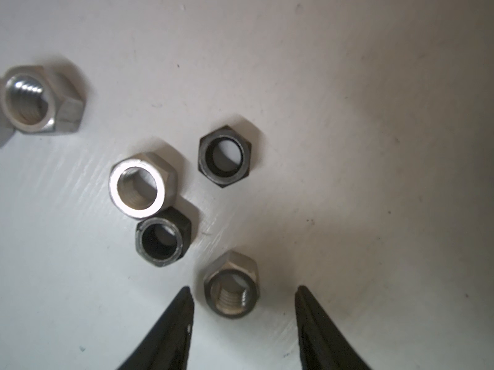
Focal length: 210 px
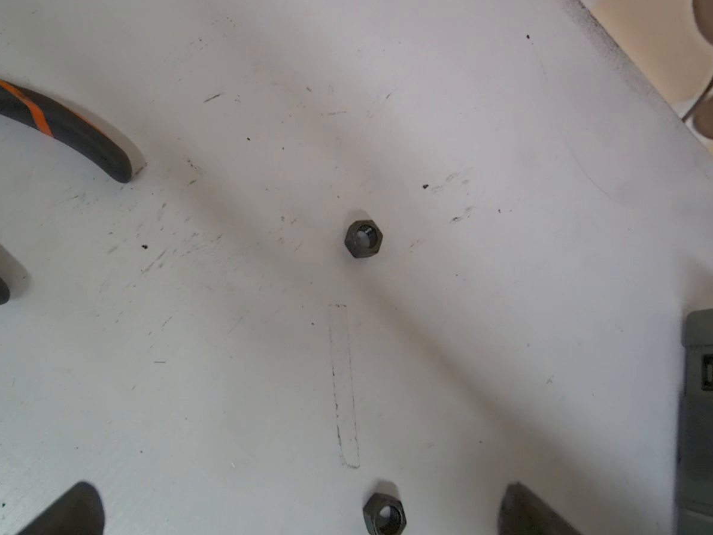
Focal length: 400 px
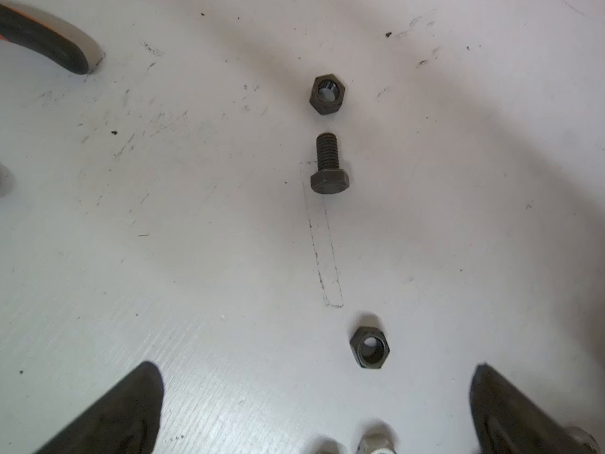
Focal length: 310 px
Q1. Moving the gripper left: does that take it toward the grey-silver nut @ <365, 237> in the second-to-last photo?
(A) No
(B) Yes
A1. (A)

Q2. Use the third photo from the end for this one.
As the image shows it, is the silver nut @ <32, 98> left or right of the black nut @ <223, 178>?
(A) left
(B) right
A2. (A)

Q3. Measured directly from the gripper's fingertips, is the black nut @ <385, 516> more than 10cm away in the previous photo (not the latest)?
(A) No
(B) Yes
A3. (B)

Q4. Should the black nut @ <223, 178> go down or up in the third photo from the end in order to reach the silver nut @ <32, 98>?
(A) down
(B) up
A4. (B)

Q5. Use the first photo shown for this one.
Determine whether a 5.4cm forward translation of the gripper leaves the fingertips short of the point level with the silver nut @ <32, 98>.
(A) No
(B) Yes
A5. (A)

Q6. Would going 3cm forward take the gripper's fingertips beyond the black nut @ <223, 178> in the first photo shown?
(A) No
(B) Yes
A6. (B)

